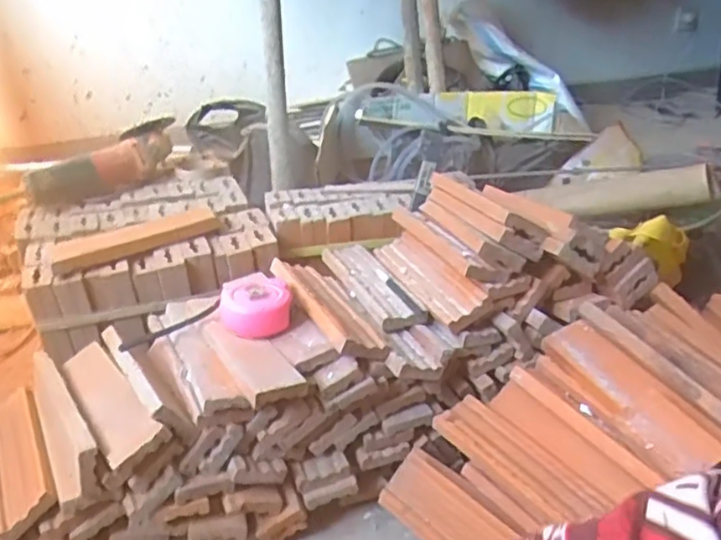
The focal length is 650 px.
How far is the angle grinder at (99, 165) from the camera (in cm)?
107.2
